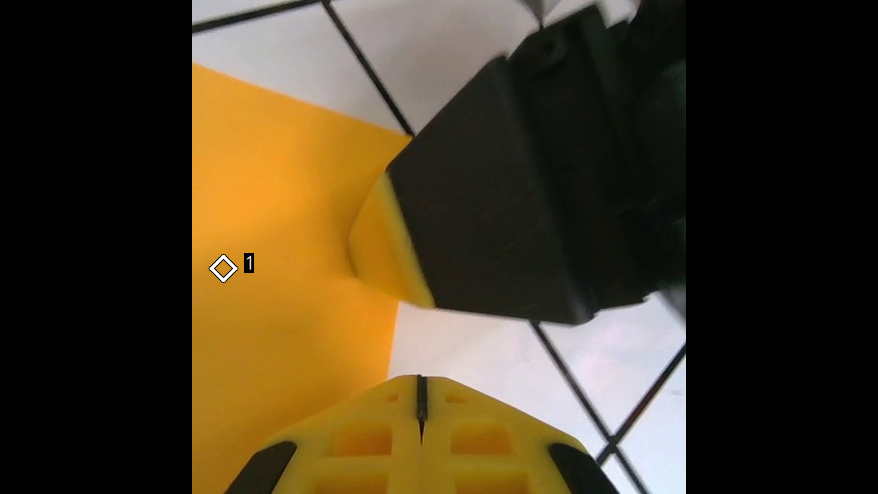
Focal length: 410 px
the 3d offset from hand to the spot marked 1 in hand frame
The move that takes the tool tip to the spot marked 1, in its own frame, is 5.7 centimeters to the left, 1.6 centimeters up and 3.3 centimeters forward.
